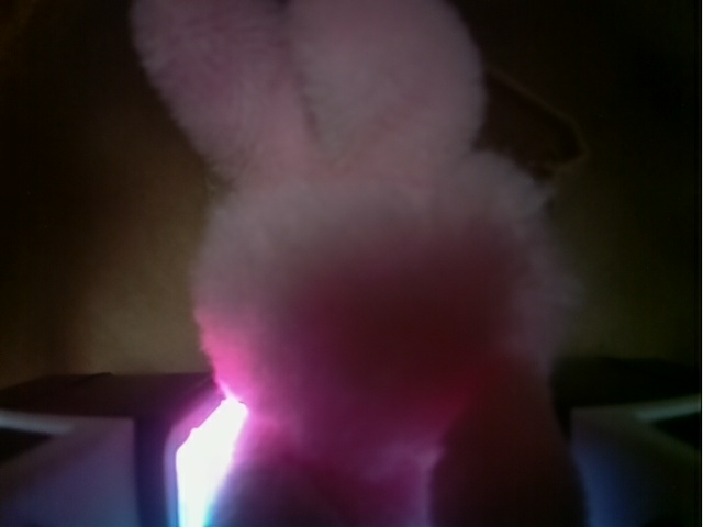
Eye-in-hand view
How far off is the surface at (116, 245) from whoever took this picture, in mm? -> That's 71 millimeters.
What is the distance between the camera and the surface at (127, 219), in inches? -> Somewhere near 2.8 inches.
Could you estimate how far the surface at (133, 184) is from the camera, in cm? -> 7.1 centimeters or so.
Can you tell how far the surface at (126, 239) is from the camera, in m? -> Somewhere near 0.071 meters.
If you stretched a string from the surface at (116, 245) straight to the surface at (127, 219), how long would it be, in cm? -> About 0.6 centimeters apart.
